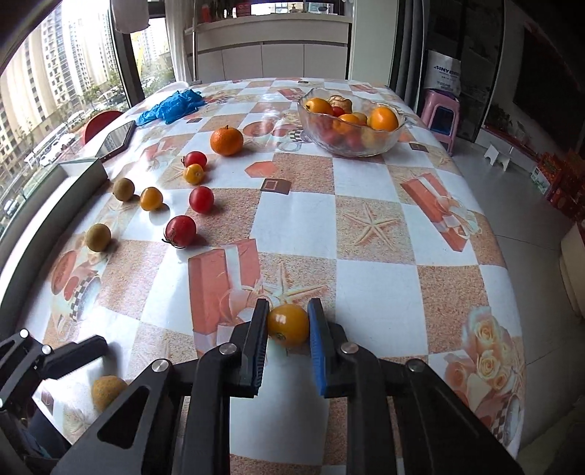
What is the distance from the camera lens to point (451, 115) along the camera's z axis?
1074 mm

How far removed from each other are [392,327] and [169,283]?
0.151 metres

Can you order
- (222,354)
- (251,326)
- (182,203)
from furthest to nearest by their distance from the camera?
(182,203) > (251,326) > (222,354)

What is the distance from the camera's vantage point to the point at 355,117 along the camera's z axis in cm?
21.4

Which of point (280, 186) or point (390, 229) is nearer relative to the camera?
point (390, 229)

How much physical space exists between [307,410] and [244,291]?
0.083m

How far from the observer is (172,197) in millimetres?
196

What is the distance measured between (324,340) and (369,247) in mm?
94

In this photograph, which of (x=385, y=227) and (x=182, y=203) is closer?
(x=385, y=227)

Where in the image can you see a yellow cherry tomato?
(288, 325)

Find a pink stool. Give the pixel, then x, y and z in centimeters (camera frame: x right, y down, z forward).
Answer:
(441, 113), at (109.9, -97.1, 109.8)

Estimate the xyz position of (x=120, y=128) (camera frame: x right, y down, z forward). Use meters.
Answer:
(-0.372, -0.272, 0.343)

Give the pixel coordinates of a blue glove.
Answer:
(172, 106)

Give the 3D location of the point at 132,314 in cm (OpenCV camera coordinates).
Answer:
(-10.9, 4.6, 12.7)

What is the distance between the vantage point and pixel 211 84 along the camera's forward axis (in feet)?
1.609

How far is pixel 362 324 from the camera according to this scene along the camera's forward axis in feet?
0.412

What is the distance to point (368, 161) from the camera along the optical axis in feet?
0.740

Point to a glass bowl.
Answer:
(396,137)

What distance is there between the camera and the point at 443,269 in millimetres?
142

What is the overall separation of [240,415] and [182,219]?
0.133 metres

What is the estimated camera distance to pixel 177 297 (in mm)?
136

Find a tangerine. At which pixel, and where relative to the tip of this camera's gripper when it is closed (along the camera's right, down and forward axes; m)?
(226, 140), offset (-0.065, -0.153, 0.084)

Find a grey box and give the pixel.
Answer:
(82, 171)
